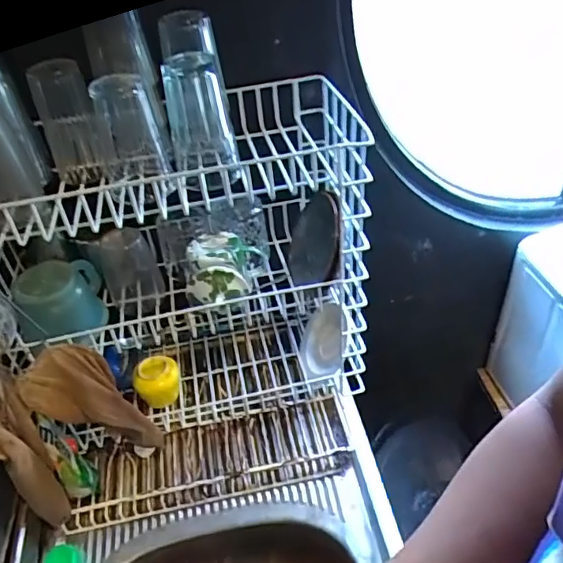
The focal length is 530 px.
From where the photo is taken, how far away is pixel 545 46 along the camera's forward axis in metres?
1.238

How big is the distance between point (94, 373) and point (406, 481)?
2.464 ft

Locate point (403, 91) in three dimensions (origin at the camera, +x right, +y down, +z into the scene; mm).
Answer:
(222, -344, 966)

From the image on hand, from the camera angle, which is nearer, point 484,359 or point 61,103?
point 61,103

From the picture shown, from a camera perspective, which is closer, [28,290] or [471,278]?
[28,290]

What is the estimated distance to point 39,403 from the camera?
680 mm

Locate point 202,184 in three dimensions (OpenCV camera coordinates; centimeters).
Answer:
(-8.9, -11.0, 60.0)

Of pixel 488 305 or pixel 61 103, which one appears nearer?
pixel 61 103

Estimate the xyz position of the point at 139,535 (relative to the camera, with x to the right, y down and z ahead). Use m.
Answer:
(-0.194, 0.348, 0.724)

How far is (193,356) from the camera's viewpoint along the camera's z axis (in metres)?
0.886

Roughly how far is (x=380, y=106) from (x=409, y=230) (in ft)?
0.722

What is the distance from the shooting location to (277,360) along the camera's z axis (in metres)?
0.912

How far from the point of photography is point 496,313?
1.192 m

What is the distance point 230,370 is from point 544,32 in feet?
3.411

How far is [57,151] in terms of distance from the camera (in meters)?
0.675

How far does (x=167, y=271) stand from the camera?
0.814 m

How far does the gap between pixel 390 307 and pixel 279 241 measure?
325 millimetres

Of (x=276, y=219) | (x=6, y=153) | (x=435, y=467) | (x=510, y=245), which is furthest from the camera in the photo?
(x=435, y=467)

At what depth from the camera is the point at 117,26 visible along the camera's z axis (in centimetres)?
59.8

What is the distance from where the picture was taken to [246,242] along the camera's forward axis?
81.9cm

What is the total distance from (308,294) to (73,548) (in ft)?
1.516

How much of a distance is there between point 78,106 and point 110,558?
1.910 ft

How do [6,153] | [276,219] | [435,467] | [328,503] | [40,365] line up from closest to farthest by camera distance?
[6,153]
[40,365]
[328,503]
[276,219]
[435,467]
